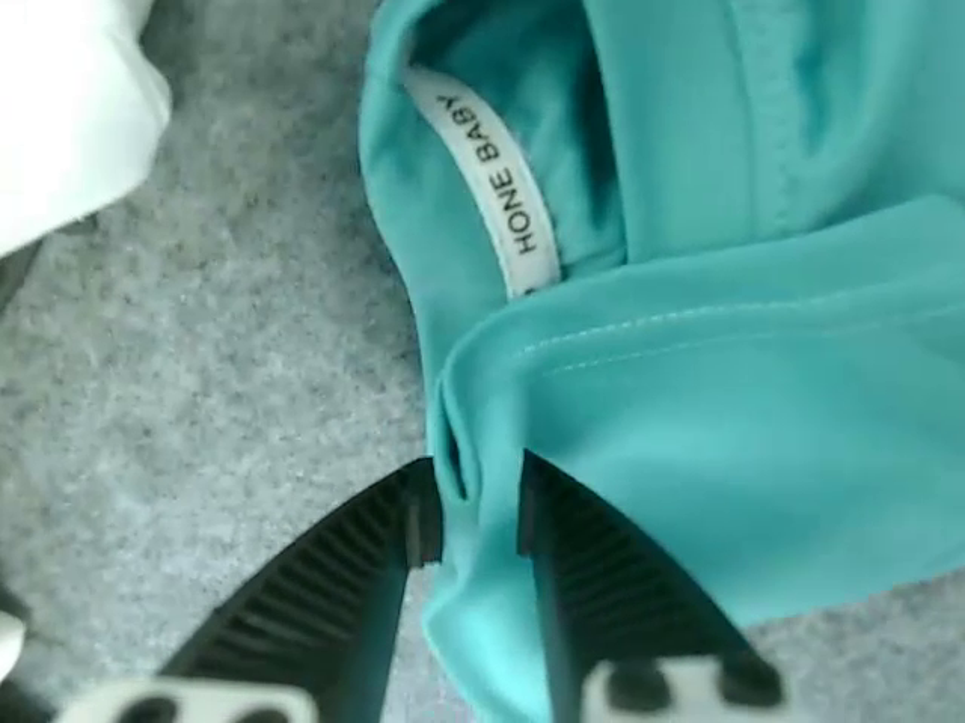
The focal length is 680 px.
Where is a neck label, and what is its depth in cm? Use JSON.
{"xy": [507, 189], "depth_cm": 11.8}
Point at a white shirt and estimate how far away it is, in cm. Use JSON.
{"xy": [62, 107], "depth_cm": 9.3}
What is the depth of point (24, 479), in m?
0.15
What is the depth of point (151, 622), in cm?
17.0
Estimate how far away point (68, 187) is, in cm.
10.0
